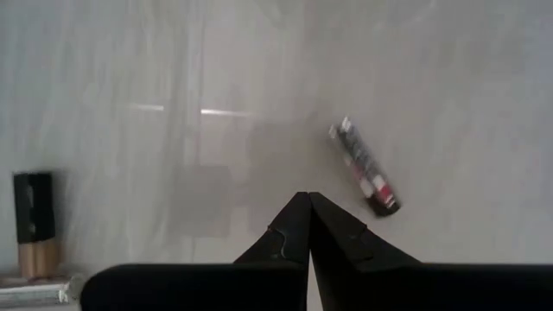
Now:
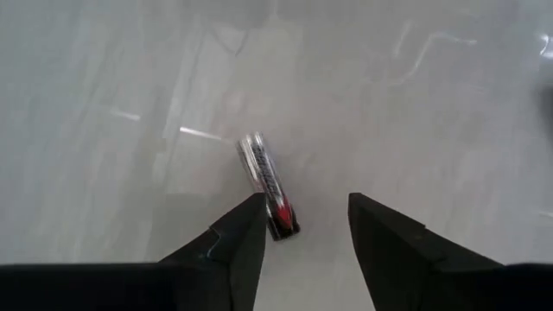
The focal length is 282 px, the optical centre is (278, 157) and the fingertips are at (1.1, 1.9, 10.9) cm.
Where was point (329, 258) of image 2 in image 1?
[436, 226]
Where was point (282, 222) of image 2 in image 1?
[386, 200]
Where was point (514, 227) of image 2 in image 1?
out of view
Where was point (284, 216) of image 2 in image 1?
[385, 195]
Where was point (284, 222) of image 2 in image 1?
[387, 200]
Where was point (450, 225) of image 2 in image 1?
out of view
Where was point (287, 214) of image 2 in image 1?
[388, 193]
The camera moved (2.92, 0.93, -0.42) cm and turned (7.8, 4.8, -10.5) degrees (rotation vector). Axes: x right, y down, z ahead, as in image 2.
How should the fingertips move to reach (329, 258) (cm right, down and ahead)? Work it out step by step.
In image 1: (436, 226)
Lens distortion: small
Without the rotation = (436, 226) rotated by (-7.8, -4.8, 10.5) degrees = (395, 291)
Parallax in x = 395 - 329 = 66 px
Pixels from centre = 395 - 278 = 117 px
Depth = (focal length * move right - pixels from centre * move ahead) / parallax = (282 * 2.92 - 117 * (-0.42)) / 66 = (823.44 - (-49.14)) / 66 = 872.58 / 66 = 13.2 cm
Right of the camera = (x - centre x) * depth / focal length = (329 - 278) * 13.2 / 282 = 2.4 cm
Down from the camera = (y - centre y) * depth / focal length = (258 - 157) * 13.2 / 282 = 4.7 cm
Offset = (right, down, depth) - fingertips = (2.4, 4.7, 13.2) - (1.1, 1.9, 10.9) = (1.3, 2.8, 2.3) cm
Would the fingertips close on that exact spot? no
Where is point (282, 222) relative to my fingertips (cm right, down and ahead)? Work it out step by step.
In image 1: (386, 200)
Lens distortion: small
Without the rotation = (386, 200) rotated by (-7.8, -4.8, 10.5) degrees = (350, 256)
Parallax in x = 350 - 282 = 68 px
Pixels from centre = 350 - 278 = 72 px
Depth = (focal length * move right - pixels from centre * move ahead) / parallax = (282 * 2.92 - 72 * (-0.42)) / 68 = (823.44 - (-30.24)) / 68 = 853.68 / 68 = 12.6 cm
Right of the camera = (x - centre x) * depth / focal length = (282 - 278) * 12.6 / 282 = 0.2 cm
Down from the camera = (y - centre y) * depth / focal length = (222 - 157) * 12.6 / 282 = 2.9 cm
Offset = (right, down, depth) - fingertips = (0.2, 2.9, 12.6) - (1.1, 1.9, 10.9) = (-0.9, 1.0, 1.7) cm
Would the fingertips close on that exact spot? maybe
